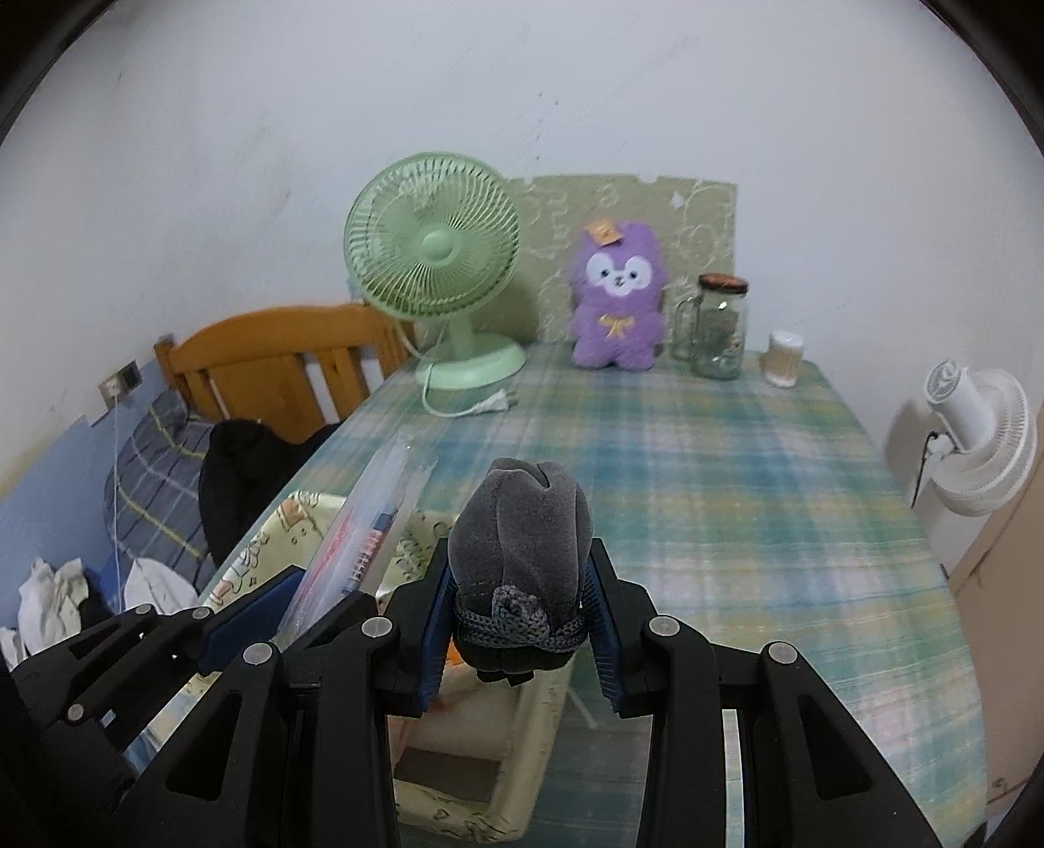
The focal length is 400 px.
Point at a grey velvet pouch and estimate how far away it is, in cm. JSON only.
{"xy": [520, 540], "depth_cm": 9.0}
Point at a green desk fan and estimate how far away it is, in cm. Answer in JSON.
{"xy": [432, 227], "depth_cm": 39.9}
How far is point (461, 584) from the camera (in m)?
0.094
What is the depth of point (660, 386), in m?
0.516
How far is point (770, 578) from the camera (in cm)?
26.0
